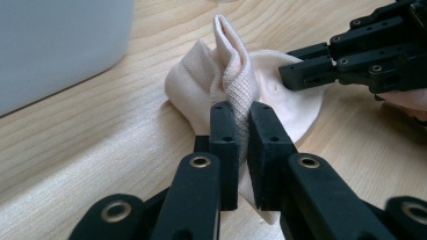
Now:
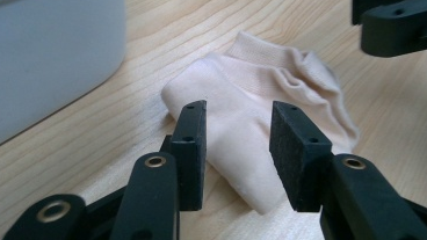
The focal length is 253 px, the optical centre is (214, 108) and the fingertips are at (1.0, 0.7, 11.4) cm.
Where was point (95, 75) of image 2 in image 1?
[101, 63]
